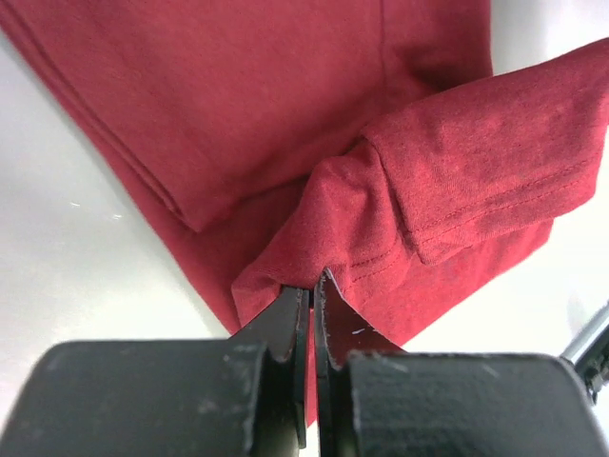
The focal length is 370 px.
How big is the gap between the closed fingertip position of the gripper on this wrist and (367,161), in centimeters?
5.2

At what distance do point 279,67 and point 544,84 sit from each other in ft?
0.372

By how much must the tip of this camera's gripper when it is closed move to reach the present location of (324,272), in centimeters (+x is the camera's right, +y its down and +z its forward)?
(0.4, -0.3, -1.5)

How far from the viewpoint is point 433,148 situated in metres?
0.154

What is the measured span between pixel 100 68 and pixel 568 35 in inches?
11.63

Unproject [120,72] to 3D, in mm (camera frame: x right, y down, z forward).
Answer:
(-70, -57, 135)

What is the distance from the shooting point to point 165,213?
158 mm

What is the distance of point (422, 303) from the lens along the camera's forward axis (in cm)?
23.2

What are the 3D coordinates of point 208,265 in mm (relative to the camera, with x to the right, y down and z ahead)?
(-47, 17, 174)

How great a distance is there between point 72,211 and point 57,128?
0.032 m

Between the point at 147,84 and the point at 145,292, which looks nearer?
the point at 147,84

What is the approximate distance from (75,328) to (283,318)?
4.61 inches

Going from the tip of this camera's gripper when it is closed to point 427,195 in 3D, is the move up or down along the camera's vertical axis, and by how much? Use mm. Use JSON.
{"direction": "up", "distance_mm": 33}

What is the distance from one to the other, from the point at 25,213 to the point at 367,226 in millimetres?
131

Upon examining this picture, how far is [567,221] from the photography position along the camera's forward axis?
1.117 feet

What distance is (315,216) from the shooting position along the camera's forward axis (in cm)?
13.6

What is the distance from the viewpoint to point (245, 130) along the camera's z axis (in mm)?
164

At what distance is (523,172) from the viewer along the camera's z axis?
0.163 meters

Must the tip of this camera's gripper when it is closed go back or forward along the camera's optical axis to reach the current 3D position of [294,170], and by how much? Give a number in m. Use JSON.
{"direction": "forward", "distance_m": 0.030}

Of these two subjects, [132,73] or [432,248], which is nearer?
[132,73]

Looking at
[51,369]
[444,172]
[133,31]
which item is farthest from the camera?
[444,172]

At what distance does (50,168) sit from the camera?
136mm

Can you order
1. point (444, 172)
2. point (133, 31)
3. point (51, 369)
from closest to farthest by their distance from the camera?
point (51, 369) < point (133, 31) < point (444, 172)

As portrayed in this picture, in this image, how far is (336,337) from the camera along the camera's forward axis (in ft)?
0.261

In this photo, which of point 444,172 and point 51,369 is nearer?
point 51,369

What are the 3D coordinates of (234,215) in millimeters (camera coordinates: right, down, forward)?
(-35, -6, 174)

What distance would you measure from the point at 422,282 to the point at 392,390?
0.652 ft
